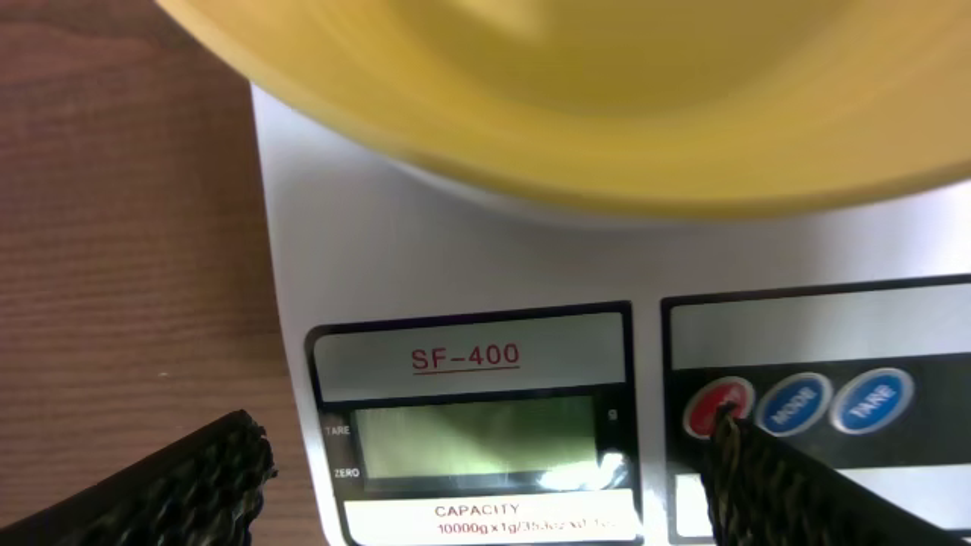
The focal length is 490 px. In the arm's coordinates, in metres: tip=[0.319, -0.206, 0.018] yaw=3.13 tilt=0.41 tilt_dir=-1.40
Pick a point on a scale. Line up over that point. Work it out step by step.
Scale: at (521, 355)
Spot straight below the gripper: (488, 430)
Offset right in the image: about 0.007 m
Offset up in the image: about 0.017 m
Image right, in the arm's axes = (cos(yaw), sin(yaw)) = (cos(3.13), sin(3.13)) = (-1.000, 0.012)
Image up, in the arm's axes = (-sin(yaw), cos(yaw)) = (-0.012, -1.000)
Move = offset right * image right + offset up * image up = 0.007 * (-1.000, 0.012) + 0.017 * (-0.012, -1.000) = (-0.007, -0.017) m
New position = tip + move = (0.319, -0.206) + (-0.007, -0.017) = (0.312, -0.223) m
Distance to move = sqrt((-0.007)^2 + (-0.017)^2) = 0.018 m
Lined up already (within 0.02 m)? 0.018 < 0.02, so yes
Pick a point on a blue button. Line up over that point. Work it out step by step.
Blue button: at (871, 402)
Spot straight below the gripper: (488, 430)
Offset right in the image: about 0.076 m
Offset up in the image: about 0.009 m
Image right, in the arm's axes = (cos(yaw), sin(yaw)) = (cos(3.13), sin(3.13)) = (-1.000, 0.012)
Image up, in the arm's axes = (-sin(yaw), cos(yaw)) = (-0.012, -1.000)
Move = offset right * image right + offset up * image up = 0.076 * (-1.000, 0.012) + 0.009 * (-0.012, -1.000) = (-0.076, -0.008) m
New position = tip + move = (0.319, -0.206) + (-0.076, -0.008) = (0.243, -0.214) m
Distance to move = sqrt((-0.076)^2 + (-0.008)^2) = 0.076 m
Lined up already (within 0.02 m)? 0.076 >= 0.02, so no
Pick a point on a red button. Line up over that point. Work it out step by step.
Red button: at (730, 389)
Spot straight below the gripper: (488, 430)
Offset right in the image: about 0.049 m
Offset up in the image: about 0.012 m
Image right, in the arm's axes = (cos(yaw), sin(yaw)) = (cos(3.13), sin(3.13)) = (-1.000, 0.012)
Image up, in the arm's axes = (-sin(yaw), cos(yaw)) = (-0.012, -1.000)
Move = offset right * image right + offset up * image up = 0.049 * (-1.000, 0.012) + 0.012 * (-0.012, -1.000) = (-0.049, -0.011) m
New position = tip + move = (0.319, -0.206) + (-0.049, -0.011) = (0.270, -0.217) m
Distance to move = sqrt((-0.049)^2 + (-0.011)^2) = 0.050 m
Lined up already (within 0.02 m)? 0.050 >= 0.02, so no
